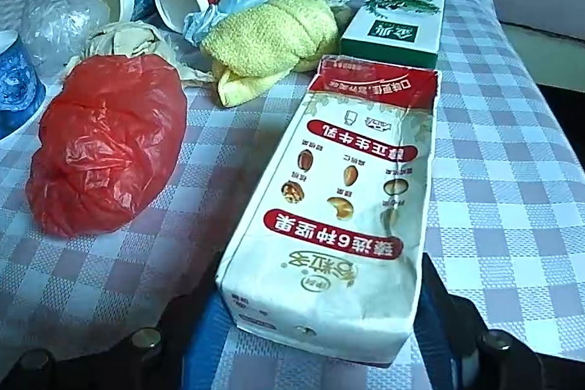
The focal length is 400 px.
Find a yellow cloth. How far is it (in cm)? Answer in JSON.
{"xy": [263, 42], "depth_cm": 20.3}
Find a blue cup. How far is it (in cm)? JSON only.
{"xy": [6, 94], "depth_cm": 19.1}
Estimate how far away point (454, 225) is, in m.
0.15
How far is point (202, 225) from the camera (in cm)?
15.6
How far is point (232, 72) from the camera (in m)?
0.21
